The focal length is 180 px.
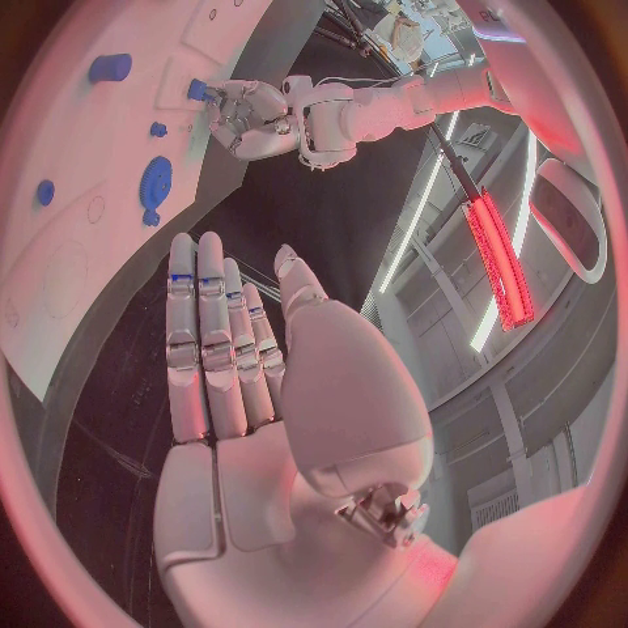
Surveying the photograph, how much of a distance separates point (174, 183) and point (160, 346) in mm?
690

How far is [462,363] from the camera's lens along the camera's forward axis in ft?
6.124

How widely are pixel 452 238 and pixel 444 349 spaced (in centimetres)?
148.0

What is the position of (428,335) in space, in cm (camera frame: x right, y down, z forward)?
(197.4, 28.7, 247.7)

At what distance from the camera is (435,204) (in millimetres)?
2556

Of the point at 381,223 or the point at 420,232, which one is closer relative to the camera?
the point at 381,223

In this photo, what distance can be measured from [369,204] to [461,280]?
6.966ft

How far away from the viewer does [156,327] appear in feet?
2.140

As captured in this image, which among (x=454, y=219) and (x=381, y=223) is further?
(x=454, y=219)

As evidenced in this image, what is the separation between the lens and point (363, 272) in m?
1.399

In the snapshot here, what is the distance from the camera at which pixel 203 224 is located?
93.2cm

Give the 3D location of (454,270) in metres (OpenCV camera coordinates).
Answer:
(2.236, -0.529, 2.102)

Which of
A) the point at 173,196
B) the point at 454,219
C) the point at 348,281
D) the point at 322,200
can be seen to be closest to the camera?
the point at 173,196

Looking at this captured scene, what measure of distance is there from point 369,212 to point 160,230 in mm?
1310

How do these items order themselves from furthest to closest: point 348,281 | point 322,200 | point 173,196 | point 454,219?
1. point 454,219
2. point 348,281
3. point 322,200
4. point 173,196

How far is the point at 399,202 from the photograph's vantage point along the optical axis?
122.4 cm

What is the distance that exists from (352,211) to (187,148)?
1167 millimetres

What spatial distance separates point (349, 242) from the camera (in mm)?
1269

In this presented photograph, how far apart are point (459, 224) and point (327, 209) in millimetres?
2687

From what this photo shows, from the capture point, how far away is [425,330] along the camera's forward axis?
8.264ft

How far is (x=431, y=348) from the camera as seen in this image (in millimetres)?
2385

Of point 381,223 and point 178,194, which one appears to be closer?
point 178,194

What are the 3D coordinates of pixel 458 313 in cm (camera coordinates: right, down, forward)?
(178.3, -0.3, 163.4)
